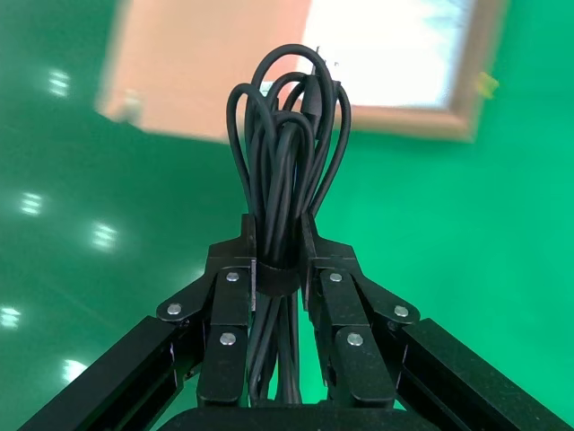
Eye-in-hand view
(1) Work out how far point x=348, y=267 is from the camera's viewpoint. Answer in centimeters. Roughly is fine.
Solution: 13 cm
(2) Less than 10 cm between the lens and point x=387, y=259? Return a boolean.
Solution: False
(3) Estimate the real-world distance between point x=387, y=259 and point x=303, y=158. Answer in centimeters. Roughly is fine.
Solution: 20 cm
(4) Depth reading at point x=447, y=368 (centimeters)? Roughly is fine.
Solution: 9 cm
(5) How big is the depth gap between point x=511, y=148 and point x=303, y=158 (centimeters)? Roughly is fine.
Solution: 14 cm
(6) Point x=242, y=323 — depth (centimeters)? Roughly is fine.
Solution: 10 cm
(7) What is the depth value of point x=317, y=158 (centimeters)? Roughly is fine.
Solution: 16 cm
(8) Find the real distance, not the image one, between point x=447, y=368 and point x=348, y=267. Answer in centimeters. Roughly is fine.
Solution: 5 cm
